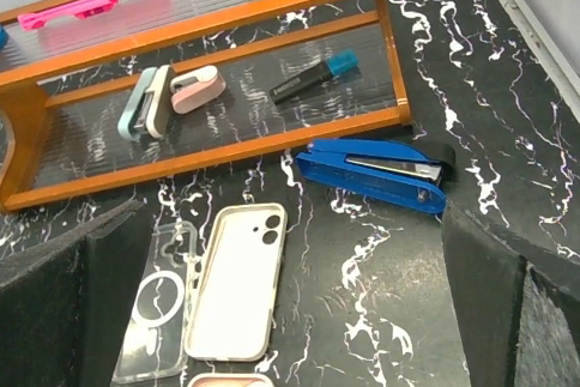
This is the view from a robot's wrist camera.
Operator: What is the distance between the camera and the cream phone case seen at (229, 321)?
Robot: ~46.3 cm
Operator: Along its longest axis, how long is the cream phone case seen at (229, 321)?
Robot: ~15.5 cm
